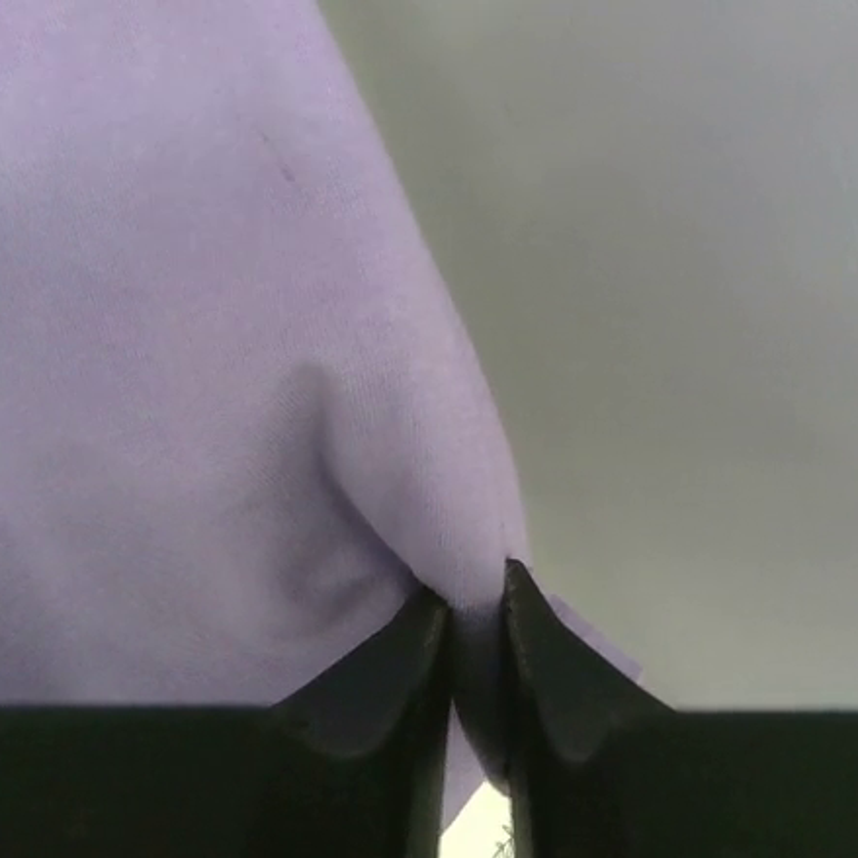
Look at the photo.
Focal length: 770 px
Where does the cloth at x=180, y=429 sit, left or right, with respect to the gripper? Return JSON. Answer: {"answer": "left"}
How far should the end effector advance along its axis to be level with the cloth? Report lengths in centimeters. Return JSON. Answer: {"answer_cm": 2.2}
